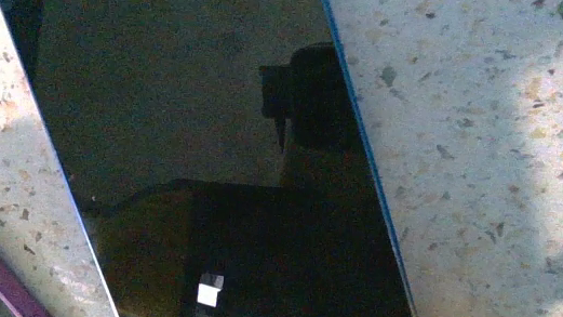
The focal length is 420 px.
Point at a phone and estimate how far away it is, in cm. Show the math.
Pixel: (253, 273)
Edge pixels: (78, 206), (355, 119)
Size in the image = √((355 - 78)² + (206 - 119)²) = 290 px
Real size ≈ 7.1 cm
Depth = focal length · real size / size in the image = 420 · 7.1 / 290 = 10.3 cm
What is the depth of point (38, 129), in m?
0.113
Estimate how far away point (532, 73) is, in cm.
8.7
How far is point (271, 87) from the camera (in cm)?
9.4
